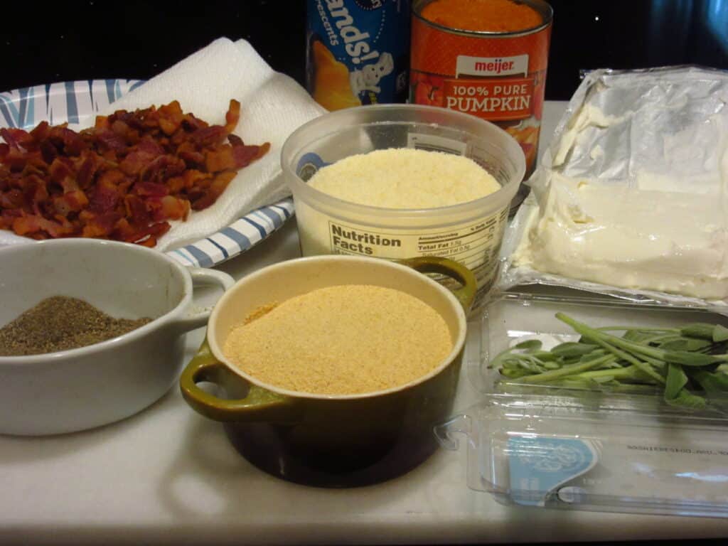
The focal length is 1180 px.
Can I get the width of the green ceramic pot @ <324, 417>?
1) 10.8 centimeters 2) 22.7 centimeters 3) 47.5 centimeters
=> 1
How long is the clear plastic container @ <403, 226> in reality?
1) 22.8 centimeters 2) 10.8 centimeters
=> 2
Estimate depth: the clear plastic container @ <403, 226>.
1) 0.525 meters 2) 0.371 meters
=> 1
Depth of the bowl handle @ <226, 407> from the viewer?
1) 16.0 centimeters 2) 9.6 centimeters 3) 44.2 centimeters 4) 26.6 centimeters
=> 3
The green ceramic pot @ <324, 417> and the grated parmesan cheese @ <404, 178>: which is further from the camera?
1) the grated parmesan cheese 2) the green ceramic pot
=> 1
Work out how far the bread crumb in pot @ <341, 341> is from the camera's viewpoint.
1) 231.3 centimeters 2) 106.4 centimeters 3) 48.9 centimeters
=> 3
